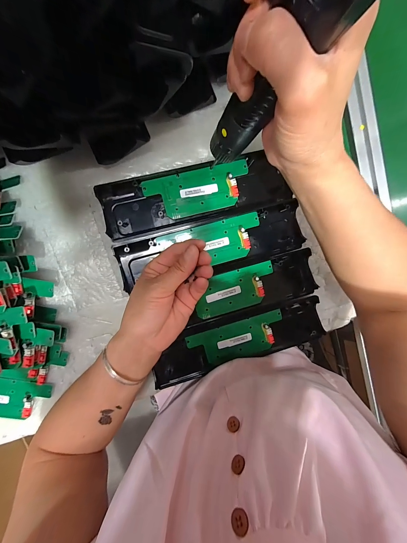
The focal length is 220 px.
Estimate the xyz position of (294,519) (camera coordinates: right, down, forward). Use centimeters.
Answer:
(5.1, 14.1, 12.5)

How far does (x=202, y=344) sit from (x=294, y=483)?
0.598 ft

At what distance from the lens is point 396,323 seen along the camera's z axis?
219 millimetres

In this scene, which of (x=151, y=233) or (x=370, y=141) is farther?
(x=370, y=141)

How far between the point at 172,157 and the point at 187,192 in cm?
5.2

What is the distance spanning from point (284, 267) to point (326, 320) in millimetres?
108

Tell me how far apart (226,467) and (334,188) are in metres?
0.224

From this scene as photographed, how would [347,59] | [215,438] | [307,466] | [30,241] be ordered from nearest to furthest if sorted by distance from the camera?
[347,59] < [307,466] < [215,438] < [30,241]

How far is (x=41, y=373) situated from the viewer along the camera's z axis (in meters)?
0.289

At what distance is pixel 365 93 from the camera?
0.316 m

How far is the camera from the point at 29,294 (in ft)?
0.862

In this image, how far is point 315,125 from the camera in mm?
128

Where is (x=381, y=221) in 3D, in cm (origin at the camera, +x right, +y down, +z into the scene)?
(15.7, -4.4, 19.5)

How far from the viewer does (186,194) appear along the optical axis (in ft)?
0.936

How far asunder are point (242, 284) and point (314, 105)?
21.6cm

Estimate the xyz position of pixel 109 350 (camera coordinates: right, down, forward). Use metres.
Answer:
(-0.096, 0.080, 0.224)

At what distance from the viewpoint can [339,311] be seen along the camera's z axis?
338mm

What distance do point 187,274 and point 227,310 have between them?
11.9cm

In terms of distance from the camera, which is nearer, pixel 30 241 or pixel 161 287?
pixel 161 287

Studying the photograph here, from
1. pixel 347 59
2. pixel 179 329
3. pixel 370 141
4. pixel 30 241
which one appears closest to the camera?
pixel 347 59

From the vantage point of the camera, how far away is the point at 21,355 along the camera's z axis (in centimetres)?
25.5

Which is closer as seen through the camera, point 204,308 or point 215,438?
point 215,438

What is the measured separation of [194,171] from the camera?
11.18 inches
